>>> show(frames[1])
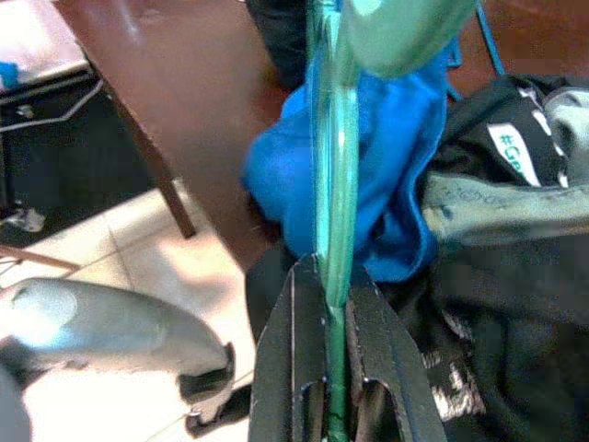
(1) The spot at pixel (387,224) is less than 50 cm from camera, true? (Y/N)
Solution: Y
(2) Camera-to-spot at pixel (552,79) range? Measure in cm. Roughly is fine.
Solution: around 35 cm
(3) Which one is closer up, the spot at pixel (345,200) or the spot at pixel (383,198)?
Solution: the spot at pixel (345,200)
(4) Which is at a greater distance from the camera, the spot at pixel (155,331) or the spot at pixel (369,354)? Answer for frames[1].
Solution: the spot at pixel (155,331)
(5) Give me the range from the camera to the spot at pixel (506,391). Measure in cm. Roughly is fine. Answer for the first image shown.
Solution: around 16 cm
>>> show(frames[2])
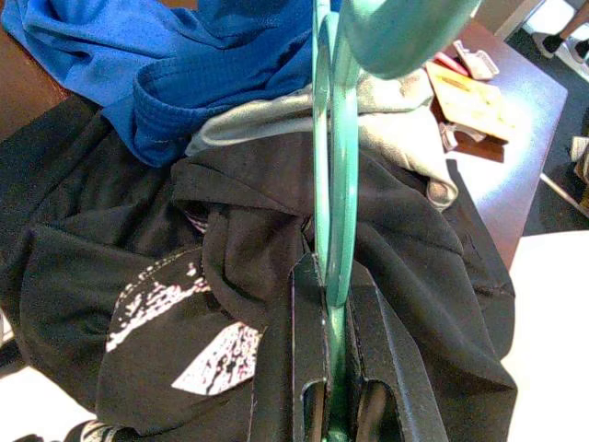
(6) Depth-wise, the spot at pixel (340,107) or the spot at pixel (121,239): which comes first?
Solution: the spot at pixel (340,107)
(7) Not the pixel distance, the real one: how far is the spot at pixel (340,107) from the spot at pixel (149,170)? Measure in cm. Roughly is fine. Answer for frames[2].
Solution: around 22 cm
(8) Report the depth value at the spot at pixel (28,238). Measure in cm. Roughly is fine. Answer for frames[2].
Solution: around 21 cm
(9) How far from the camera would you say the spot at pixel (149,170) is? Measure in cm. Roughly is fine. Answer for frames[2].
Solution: around 26 cm
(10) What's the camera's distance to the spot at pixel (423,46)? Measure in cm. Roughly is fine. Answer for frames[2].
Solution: around 6 cm
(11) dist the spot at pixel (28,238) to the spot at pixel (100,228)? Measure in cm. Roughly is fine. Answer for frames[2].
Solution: around 4 cm
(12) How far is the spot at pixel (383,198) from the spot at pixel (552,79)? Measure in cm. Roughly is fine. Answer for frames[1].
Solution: around 25 cm
